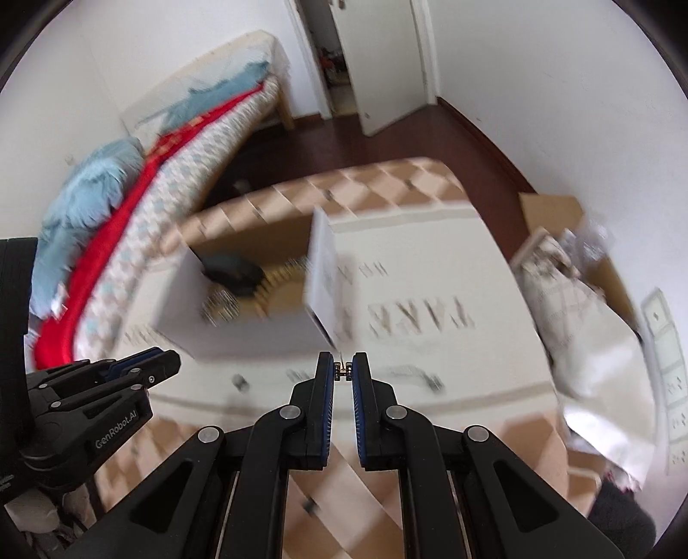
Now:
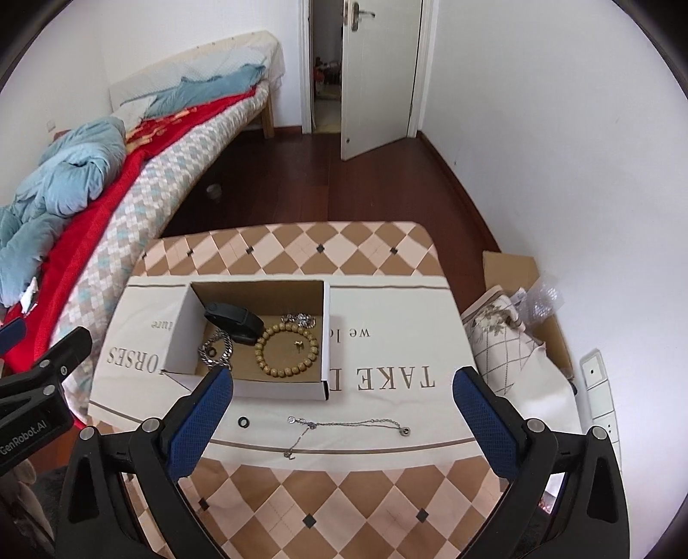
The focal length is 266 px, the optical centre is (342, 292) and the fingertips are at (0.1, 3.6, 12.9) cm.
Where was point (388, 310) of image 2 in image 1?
[406, 240]
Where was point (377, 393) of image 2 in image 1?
[396, 336]
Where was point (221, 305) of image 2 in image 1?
[216, 258]
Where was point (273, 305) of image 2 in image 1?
[273, 251]
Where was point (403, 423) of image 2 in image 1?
[431, 371]
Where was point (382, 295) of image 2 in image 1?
[397, 226]
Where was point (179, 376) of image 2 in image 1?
[177, 338]
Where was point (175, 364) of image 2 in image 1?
[171, 326]
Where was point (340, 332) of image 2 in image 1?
[350, 270]
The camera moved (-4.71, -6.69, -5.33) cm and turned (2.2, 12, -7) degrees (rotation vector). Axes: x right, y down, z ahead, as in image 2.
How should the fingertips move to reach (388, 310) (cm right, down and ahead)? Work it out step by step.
Same point in image 1: (406, 240)
Lens distortion: small
With the camera's turn undone = (406, 240) rotated by (-2.2, -12, 7) degrees = (354, 256)
Shift in y = 256 - 310 = -54 px
Pixels from centre = 256 - 292 = -36 px
Depth = (focal length · move down - pixels from centre · move ahead) / shift = (266 · (-6.69) - (-36) · (-5.33)) / (-54) = (-1779.54 - 191.88) / (-54) = -1971.42 / (-54) = 36.5 cm
Right of the camera ≈ 6.5 cm
Down from the camera ≈ 2.5 cm
From the fingertips = (right, down, depth) - fingertips = (6.5, 2.5, 36.5) - (0.1, 3.6, 12.9) = (6.4, -1.1, 23.6) cm
Between the fingers? no
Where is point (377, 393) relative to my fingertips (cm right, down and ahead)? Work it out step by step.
Same point in image 1: (396, 336)
Lens distortion: too large to triangulate
Depth ≈ 29.2 cm
Right of the camera ≈ 4.1 cm
Down from the camera ≈ 11.8 cm
From the fingertips = (right, down, depth) - fingertips = (4.1, 11.8, 29.2) - (0.1, 3.6, 12.9) = (4.0, 8.2, 16.3) cm
Between the fingers? no
